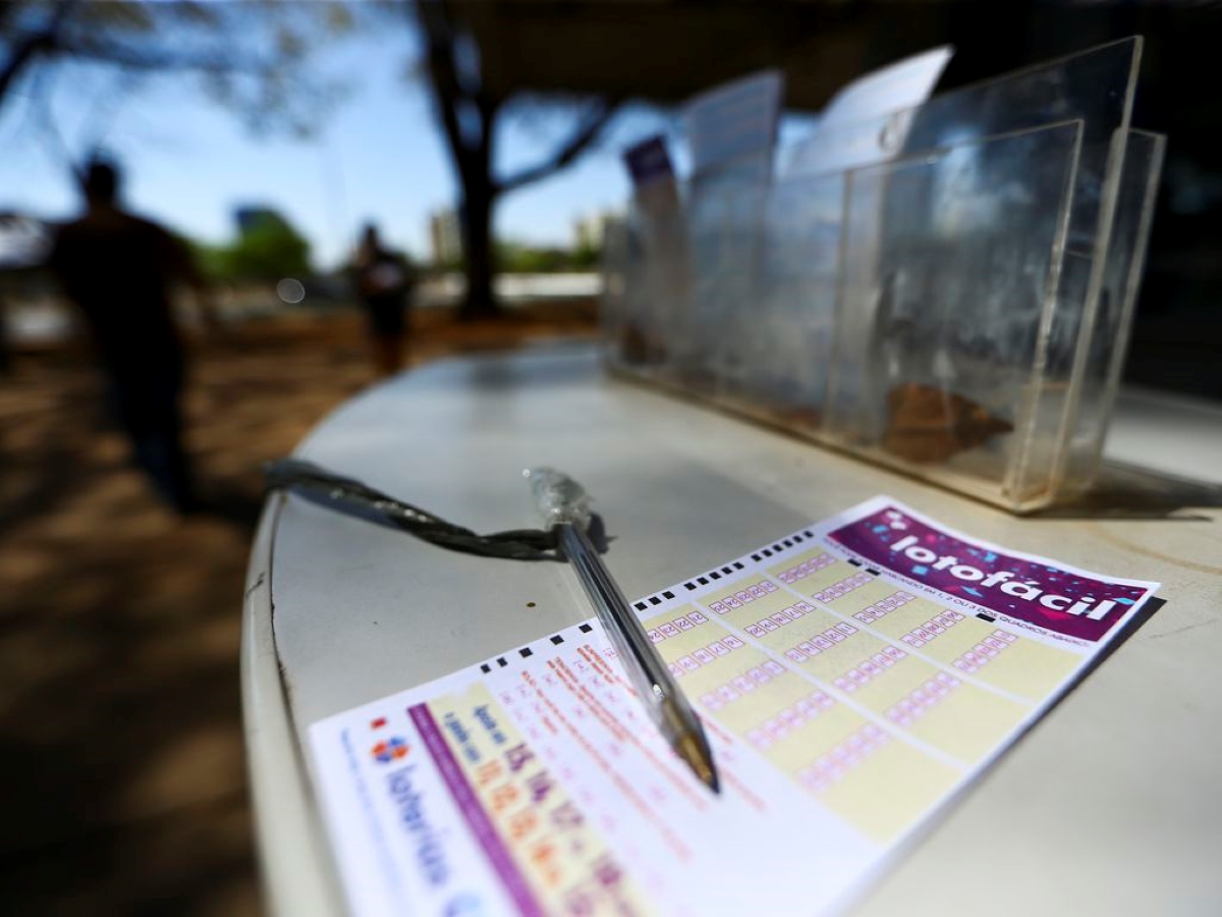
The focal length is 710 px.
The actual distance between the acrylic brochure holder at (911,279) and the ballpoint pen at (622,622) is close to 0.202 m.
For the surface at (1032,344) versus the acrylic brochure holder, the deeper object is the acrylic brochure holder.
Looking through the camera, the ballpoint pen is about 0.184 m away.
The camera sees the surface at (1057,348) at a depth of 0.253 m.
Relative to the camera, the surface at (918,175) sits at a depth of 0.289 m.
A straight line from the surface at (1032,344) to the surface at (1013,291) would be 0.022 m long.
